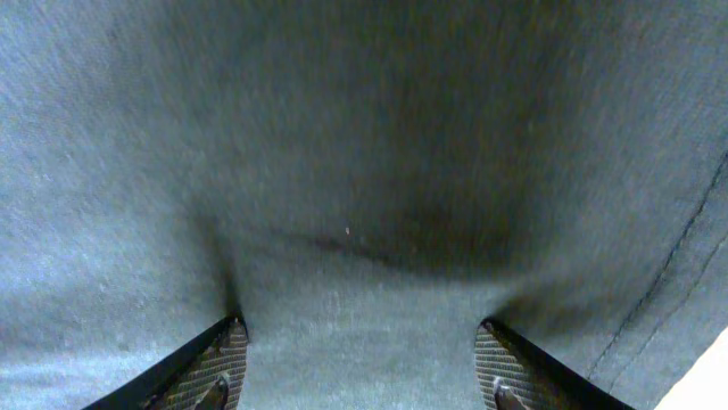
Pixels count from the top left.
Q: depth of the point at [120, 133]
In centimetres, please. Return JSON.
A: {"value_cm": 7.9}
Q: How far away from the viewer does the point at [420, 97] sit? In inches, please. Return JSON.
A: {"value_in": 2.9}
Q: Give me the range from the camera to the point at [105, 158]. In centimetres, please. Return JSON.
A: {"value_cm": 8.2}
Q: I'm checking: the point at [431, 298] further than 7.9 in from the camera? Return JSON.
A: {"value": false}
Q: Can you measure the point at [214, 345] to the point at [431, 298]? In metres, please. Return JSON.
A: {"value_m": 0.055}
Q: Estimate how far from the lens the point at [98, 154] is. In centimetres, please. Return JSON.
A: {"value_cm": 8.1}
